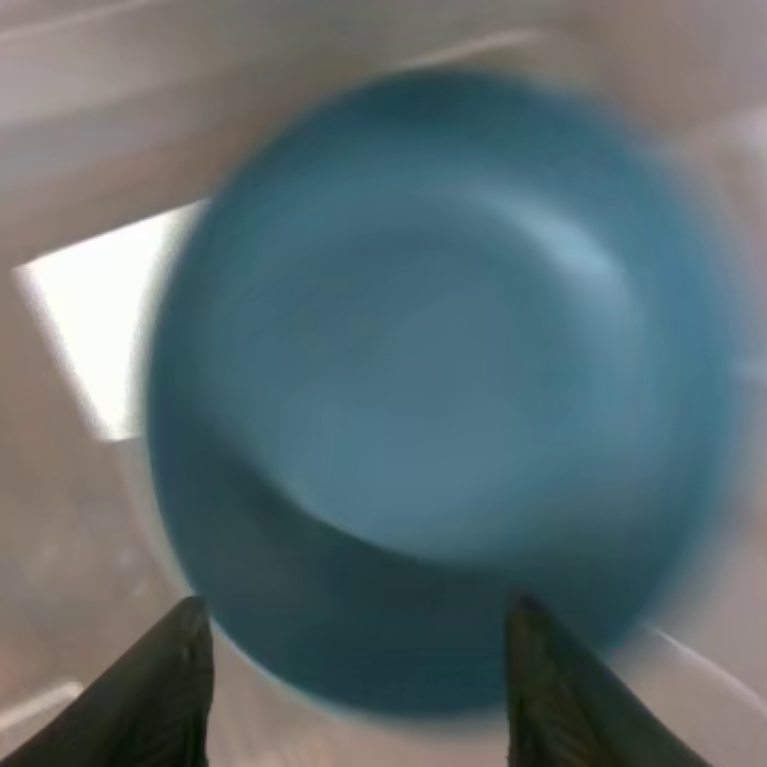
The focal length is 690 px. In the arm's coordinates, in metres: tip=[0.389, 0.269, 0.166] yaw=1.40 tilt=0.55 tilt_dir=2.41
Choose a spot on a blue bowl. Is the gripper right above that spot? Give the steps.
Blue bowl: at (437, 384)
Where the gripper would land: (217, 502)
Offset right in the image ≈ 0.086 m
Offset up in the image ≈ 0.038 m
Image right, in the arm's axes = (cos(yaw), sin(yaw)) = (cos(1.40), sin(1.40)) = (0.170, 0.985)
Image up, in the arm's axes = (-sin(yaw), cos(yaw)) = (-0.985, 0.170)
Move = offset right × image right + offset up × image up = 0.086 × (0.170, 0.985) + 0.038 × (-0.985, 0.170) = (-0.023, 0.091) m
Goal = tip + move = (0.389, 0.269) + (-0.023, 0.091) = (0.366, 0.360) m
Distance to move = √((-0.023)² + 0.091²) = 0.094 m
Lined up (within 0.02 m)? 0.094 ≥ 0.02, so no
